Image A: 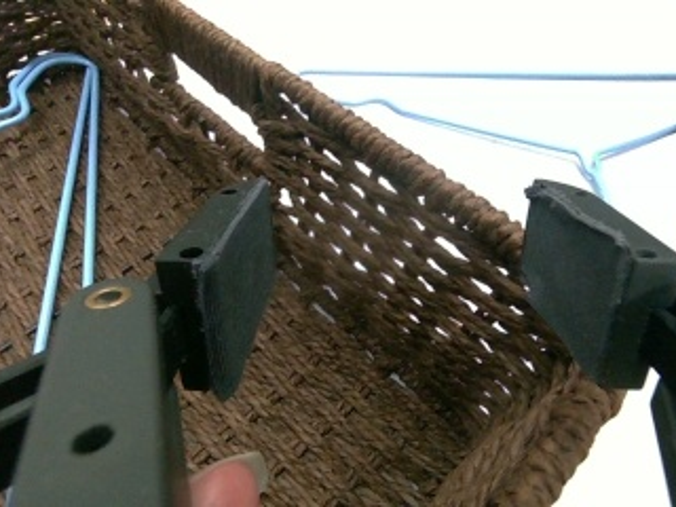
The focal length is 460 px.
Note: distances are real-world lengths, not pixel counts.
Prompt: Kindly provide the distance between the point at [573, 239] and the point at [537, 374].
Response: approx 6.3cm

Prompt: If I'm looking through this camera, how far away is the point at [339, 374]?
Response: The point at [339, 374] sits about 21.3cm away.

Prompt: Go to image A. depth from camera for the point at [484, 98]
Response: Roughly 34.3cm.

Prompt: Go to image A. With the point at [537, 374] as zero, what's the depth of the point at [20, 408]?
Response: My estimate is -6.5cm.

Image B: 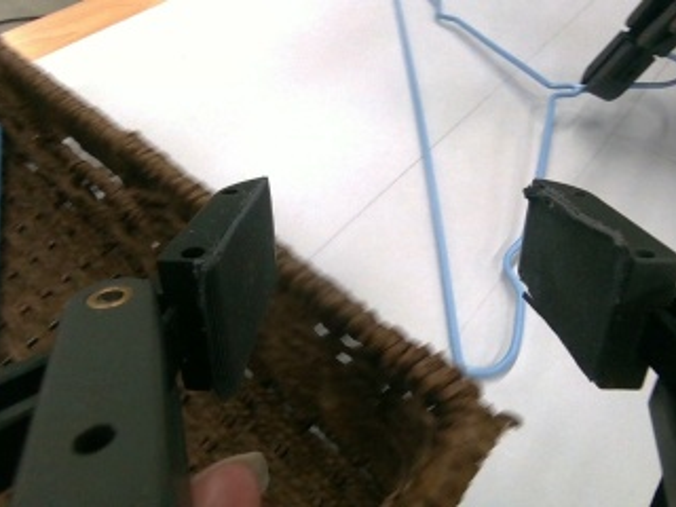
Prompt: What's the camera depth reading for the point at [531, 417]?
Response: 21.1cm.

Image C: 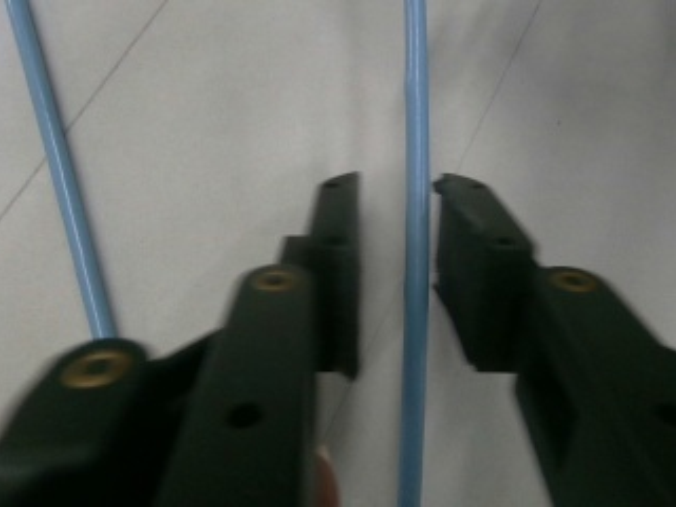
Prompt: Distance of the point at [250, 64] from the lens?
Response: It's about 12.5cm away.

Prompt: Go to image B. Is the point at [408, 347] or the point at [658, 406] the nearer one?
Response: The point at [658, 406], I think.

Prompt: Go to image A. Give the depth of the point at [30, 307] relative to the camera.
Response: It's about 23.0cm away.

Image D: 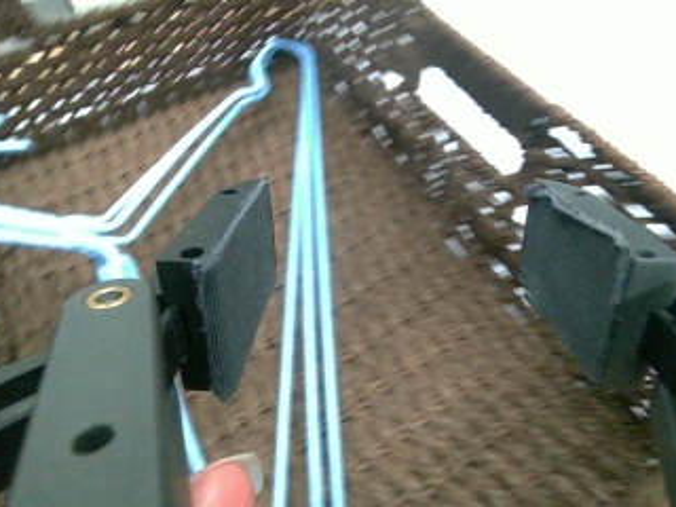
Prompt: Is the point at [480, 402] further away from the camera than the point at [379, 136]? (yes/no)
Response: No

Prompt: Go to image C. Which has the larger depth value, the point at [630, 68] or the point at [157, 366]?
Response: The point at [630, 68].

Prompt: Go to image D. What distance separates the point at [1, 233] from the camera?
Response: Its depth is about 27.3cm.

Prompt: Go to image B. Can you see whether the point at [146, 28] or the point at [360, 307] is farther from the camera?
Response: The point at [146, 28] is more distant.

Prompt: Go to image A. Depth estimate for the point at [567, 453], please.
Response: I'd estimate 8.6cm.

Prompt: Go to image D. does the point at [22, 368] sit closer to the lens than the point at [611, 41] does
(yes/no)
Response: Yes

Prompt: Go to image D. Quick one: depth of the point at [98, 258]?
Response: Around 26.9cm.

